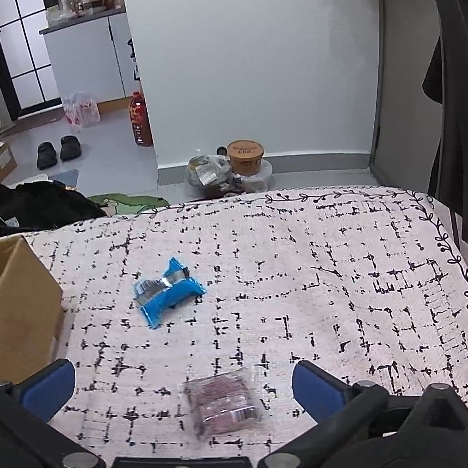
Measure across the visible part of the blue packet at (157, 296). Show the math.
True size ≈ 5.7 cm
Edges: (140, 309), (190, 274)
Size in pixels = √((190 − 140)² + (309 − 274)²) = 61 px
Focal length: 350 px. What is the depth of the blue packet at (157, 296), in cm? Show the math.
Distance = focal length × true size ÷ size in pixels = 350 × 5.7 ÷ 61 = 32.7 cm
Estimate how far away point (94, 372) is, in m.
0.278
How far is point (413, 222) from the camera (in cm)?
30.8
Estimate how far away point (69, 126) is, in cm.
221.6
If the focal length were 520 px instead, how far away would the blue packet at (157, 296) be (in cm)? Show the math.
Distance = focal length × true size ÷ size in pixels = 520 × 5.7 ÷ 61 = 48.6 cm
